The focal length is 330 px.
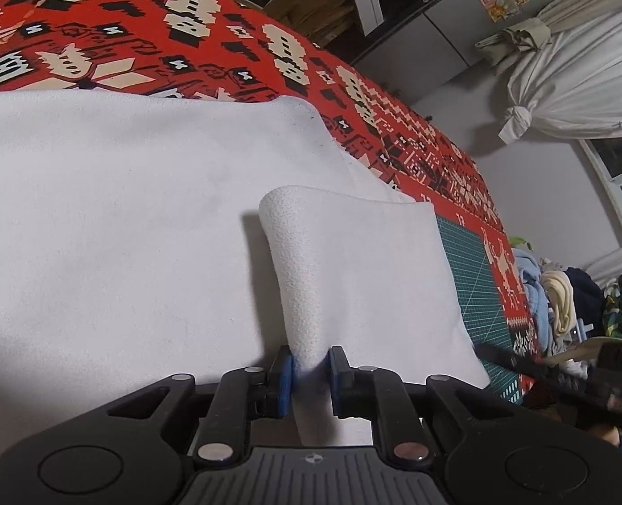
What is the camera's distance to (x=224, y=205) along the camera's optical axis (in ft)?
0.59

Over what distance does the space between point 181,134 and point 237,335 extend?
11.7 centimetres

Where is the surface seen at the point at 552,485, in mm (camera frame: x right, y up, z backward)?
(45, -42, -37)

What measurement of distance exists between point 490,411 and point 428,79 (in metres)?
2.02

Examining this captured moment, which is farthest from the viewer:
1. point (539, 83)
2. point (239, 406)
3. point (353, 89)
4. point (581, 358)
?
point (539, 83)

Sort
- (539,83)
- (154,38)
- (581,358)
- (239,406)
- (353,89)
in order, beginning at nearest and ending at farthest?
(239,406) < (154,38) < (353,89) < (581,358) < (539,83)

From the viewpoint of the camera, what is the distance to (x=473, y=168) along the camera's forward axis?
0.75m

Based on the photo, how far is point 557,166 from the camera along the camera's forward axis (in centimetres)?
123.0

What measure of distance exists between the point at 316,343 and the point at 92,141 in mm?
148

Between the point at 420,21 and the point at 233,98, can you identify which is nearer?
the point at 233,98

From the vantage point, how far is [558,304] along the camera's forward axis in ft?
2.20

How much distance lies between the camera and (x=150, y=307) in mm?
134

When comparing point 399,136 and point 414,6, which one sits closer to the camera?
point 399,136

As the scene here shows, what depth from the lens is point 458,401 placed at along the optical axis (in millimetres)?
76

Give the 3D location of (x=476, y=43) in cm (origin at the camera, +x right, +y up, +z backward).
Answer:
(87.7, 114.4, -136.7)

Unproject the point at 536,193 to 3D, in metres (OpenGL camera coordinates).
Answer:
(1.075, 0.304, -1.316)

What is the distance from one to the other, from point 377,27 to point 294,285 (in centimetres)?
175.6

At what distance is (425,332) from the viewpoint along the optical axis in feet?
0.74

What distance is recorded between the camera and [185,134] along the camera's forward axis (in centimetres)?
17.5

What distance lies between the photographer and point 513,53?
1.26 meters

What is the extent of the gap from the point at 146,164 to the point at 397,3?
1756 millimetres

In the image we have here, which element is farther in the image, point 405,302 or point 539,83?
point 539,83

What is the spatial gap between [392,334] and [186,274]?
12.5cm
